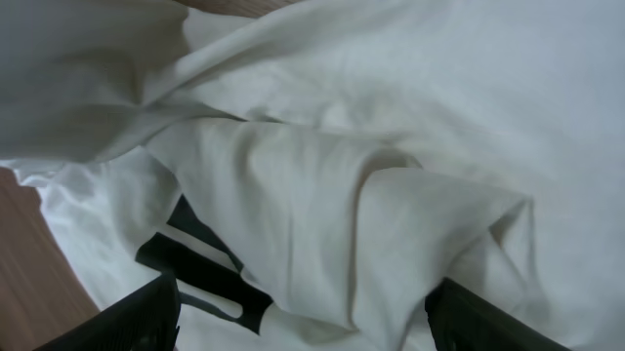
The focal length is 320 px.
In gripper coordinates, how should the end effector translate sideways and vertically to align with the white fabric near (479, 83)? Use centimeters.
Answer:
Right: 6.8 cm, up: 5.2 cm.
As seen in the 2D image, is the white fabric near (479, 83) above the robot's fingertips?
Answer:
Yes.
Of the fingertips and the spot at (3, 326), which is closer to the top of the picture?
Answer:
The fingertips.
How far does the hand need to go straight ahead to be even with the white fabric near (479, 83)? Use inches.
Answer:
2.3 in.
